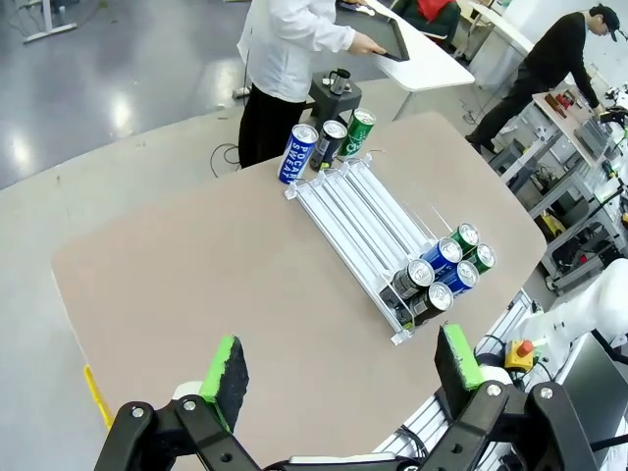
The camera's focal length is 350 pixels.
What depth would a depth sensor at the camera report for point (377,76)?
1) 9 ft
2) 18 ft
1
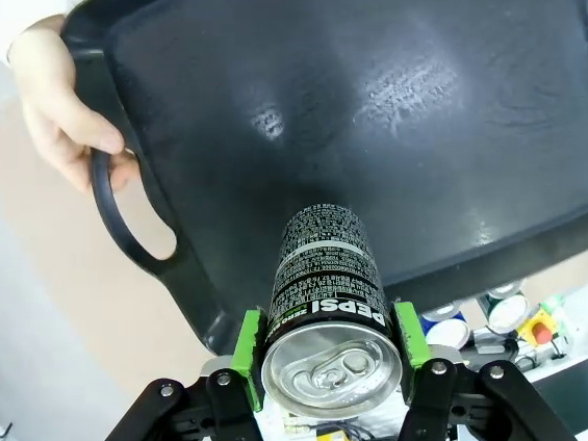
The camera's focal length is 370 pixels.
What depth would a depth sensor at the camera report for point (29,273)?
4 ft
